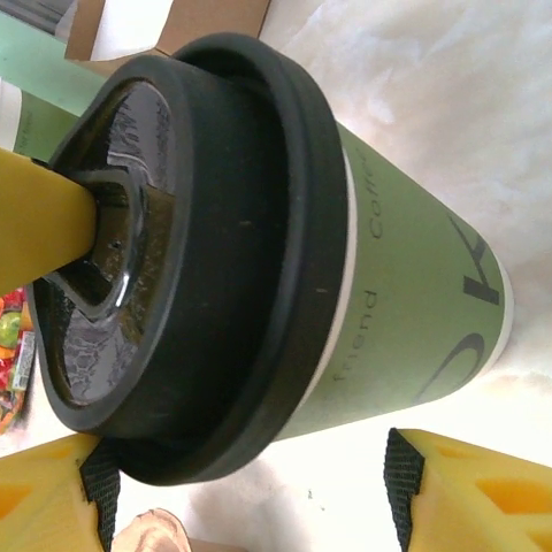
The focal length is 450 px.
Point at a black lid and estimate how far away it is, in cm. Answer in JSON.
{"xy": [193, 319], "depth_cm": 6.1}
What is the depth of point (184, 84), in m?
0.068
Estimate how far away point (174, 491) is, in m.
0.267
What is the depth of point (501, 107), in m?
0.153
